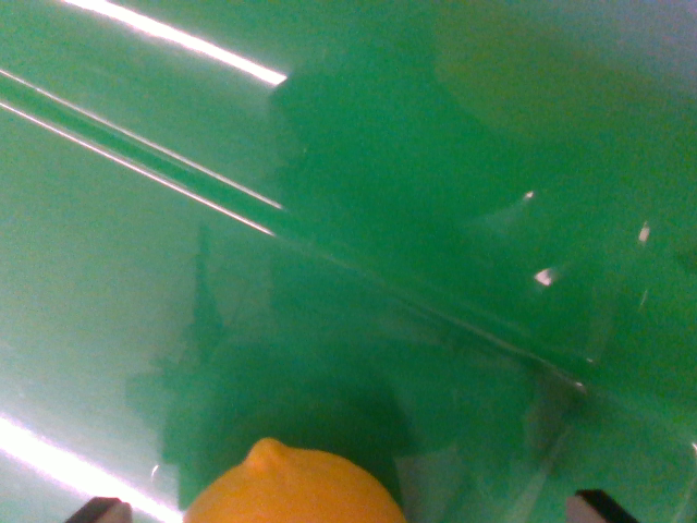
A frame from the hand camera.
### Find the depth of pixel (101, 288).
About 16.2 centimeters

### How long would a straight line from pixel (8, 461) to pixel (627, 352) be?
About 15.4 centimeters

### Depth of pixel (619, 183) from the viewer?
About 16.5 centimeters

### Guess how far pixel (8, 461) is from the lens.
About 16.3 centimeters

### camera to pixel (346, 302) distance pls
About 16.4 centimeters

